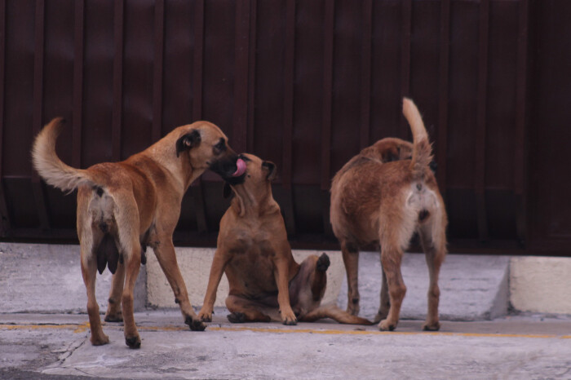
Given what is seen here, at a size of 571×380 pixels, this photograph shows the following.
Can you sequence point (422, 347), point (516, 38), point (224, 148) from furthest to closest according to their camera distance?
point (516, 38) → point (224, 148) → point (422, 347)

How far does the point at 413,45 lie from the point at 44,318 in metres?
5.78

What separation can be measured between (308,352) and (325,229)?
7.98m

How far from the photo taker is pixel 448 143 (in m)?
19.1

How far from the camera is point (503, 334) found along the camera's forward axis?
43.9 ft

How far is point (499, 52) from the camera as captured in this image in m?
18.9

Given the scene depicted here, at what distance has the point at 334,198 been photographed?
1611 cm

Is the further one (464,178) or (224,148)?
(464,178)

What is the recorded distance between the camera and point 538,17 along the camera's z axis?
63.4 ft

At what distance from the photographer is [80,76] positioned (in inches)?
760

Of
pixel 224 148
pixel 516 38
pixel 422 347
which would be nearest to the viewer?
pixel 422 347

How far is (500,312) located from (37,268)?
5.15 m

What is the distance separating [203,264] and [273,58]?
8.34 feet

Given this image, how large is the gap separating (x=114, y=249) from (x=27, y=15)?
8203 mm

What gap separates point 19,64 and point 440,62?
194 inches

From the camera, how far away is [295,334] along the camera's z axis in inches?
508

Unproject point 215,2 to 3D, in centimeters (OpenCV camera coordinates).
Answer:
(-81, -218, 1936)

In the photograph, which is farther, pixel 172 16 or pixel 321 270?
pixel 172 16

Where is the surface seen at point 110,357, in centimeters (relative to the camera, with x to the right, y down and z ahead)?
(-119, 114, 1131)

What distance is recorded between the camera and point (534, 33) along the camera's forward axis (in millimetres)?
19297

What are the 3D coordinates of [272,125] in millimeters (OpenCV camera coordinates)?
(-157, -747, 19375)

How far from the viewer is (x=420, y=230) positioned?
1416 centimetres

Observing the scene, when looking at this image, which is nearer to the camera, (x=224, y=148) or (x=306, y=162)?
(x=224, y=148)
